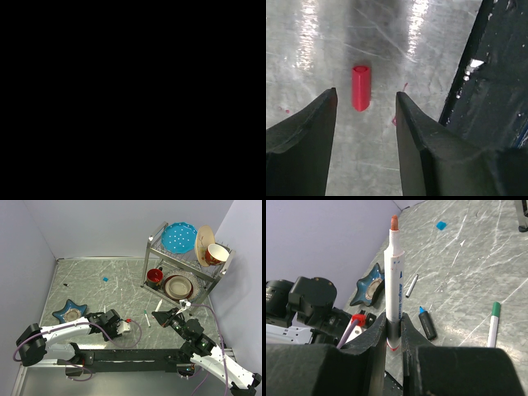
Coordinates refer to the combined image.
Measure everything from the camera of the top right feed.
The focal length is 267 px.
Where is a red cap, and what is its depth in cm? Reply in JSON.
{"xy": [360, 88], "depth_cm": 18.2}
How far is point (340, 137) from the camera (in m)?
0.211
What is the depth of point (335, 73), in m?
0.185
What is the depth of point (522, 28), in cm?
16.9
